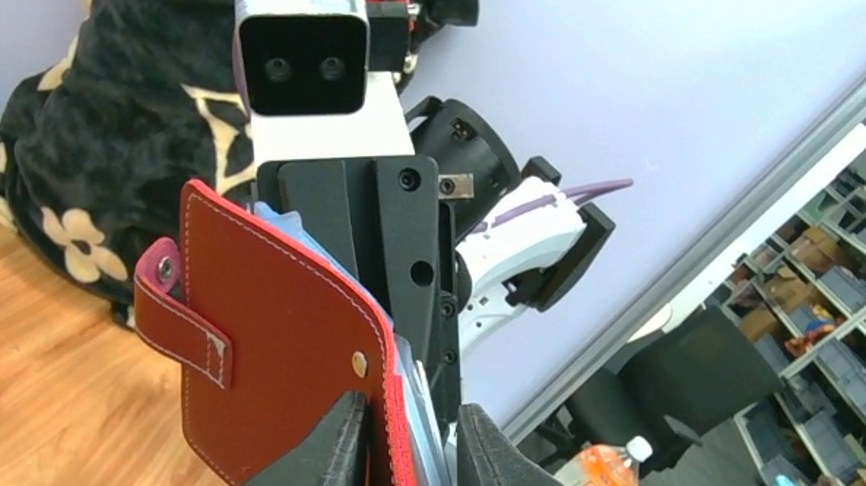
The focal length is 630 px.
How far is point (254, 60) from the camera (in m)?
0.204
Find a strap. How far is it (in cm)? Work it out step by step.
Position in the image: (170, 326)
Edges: (140, 259), (205, 377)
Span in the image = √((205 − 140)² + (377 − 259)²) = 135 px
True span ≈ 3.8 cm
Depth = focal length × true span ÷ span in the image = 630 × 3.8 ÷ 135 = 17.7 cm
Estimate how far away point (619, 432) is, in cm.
242.6
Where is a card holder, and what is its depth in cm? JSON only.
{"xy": [273, 333], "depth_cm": 16.1}
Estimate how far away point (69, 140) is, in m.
0.644
